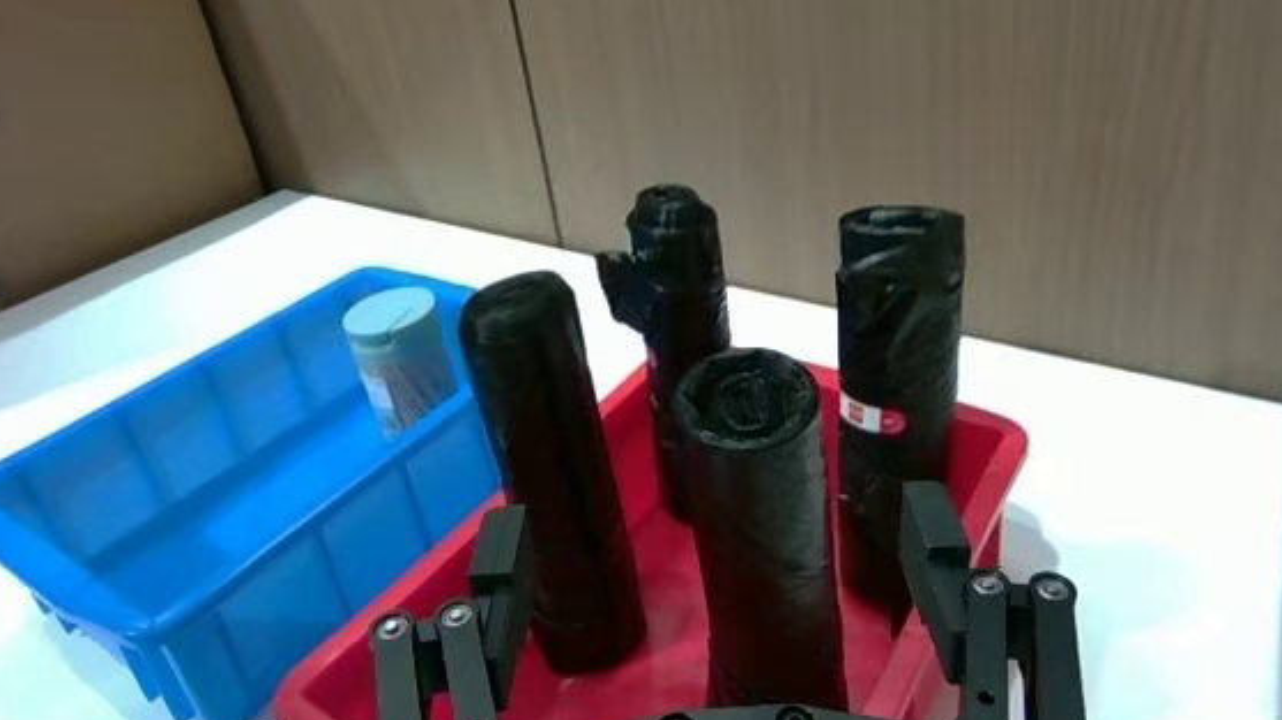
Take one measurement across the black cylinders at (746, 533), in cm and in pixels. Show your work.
Actual size ~ 3.7 cm
Opposite edges: (697, 538), (827, 526)
Size in the image = sqrt((827 - 697)**2 + (538 - 526)**2) = 131 px
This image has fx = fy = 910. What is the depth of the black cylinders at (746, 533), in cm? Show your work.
Depth = focal length * actual size / size in the image = 910 * 3.7 / 131 = 25.7 cm
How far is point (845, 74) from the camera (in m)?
0.527
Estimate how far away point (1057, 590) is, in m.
0.137
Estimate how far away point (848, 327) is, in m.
0.336
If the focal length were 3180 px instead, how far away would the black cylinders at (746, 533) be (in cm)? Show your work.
Depth = focal length * actual size / size in the image = 3180 * 3.7 / 131 = 89.8 cm
